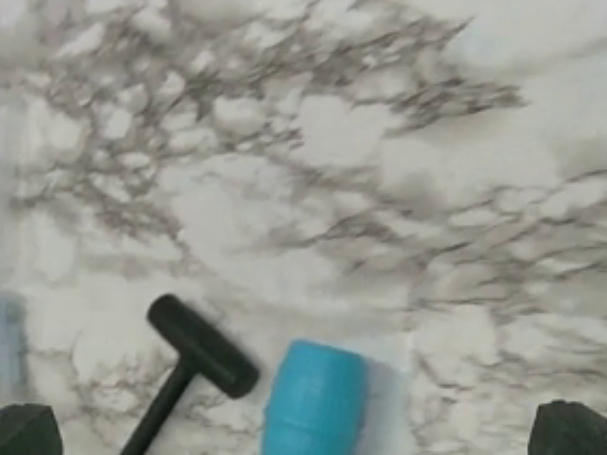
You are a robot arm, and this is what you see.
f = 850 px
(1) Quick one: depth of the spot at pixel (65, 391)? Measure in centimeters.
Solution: Roughly 50.2cm from the viewpoint.
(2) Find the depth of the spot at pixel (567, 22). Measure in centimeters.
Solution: Somewhere near 41.4cm.
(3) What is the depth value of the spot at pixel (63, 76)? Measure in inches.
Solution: The depth is 22.6in.
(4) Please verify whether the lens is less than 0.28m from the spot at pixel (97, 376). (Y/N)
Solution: N.
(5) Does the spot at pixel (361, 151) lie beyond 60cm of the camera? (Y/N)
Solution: N.
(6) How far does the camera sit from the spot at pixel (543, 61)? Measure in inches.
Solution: About 16.3in from the camera.
